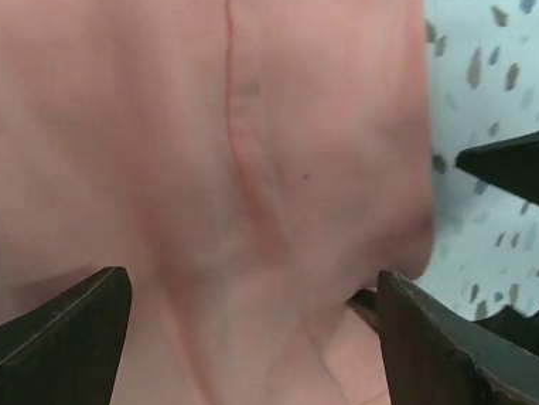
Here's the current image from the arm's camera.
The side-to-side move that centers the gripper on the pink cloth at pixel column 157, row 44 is 0.025 m to the left.
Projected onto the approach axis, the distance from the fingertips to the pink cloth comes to 0.048 m.
